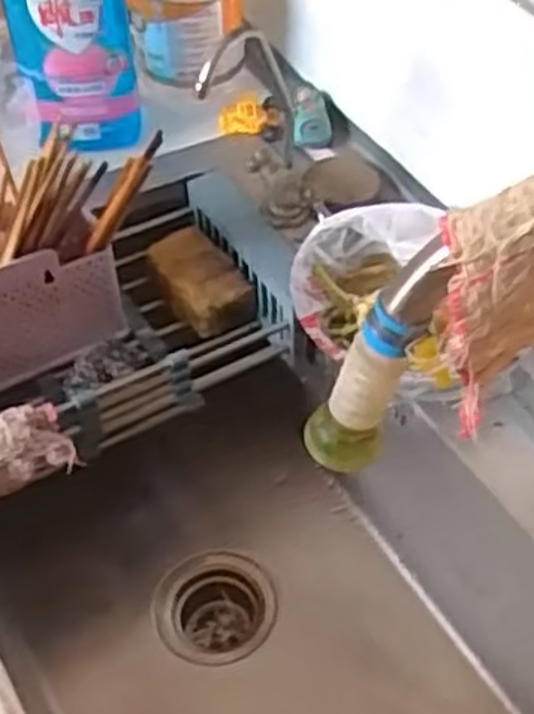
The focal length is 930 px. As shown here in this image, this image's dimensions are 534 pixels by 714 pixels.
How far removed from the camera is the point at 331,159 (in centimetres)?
93.8

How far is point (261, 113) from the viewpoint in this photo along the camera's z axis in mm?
981

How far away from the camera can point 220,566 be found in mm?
913

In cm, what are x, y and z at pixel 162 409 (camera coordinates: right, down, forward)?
(-9.0, 4.7, 84.7)

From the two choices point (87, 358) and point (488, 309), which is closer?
point (488, 309)

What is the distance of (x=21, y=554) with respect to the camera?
3.254 feet

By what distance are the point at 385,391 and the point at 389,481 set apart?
0.449 metres

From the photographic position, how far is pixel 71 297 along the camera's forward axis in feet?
2.768

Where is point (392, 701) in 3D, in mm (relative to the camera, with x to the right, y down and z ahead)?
(112, 305, 816)

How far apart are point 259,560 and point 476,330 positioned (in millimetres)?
597

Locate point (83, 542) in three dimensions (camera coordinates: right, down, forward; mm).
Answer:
(-186, 192, 991)

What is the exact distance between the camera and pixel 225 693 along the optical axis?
83.4 cm

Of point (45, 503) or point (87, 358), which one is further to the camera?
point (45, 503)

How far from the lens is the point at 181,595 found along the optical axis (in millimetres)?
905

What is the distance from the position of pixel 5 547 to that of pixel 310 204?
47.1 cm

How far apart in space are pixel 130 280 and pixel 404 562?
38.8cm

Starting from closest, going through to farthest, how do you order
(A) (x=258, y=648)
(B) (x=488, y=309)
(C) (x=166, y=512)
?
(B) (x=488, y=309), (A) (x=258, y=648), (C) (x=166, y=512)

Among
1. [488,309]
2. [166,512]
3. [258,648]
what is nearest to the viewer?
[488,309]

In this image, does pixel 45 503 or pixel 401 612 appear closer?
pixel 401 612

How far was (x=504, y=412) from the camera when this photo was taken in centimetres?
74.9

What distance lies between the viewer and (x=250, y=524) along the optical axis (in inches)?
38.34

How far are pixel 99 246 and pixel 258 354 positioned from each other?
17.5 centimetres

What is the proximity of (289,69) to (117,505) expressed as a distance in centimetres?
49.2
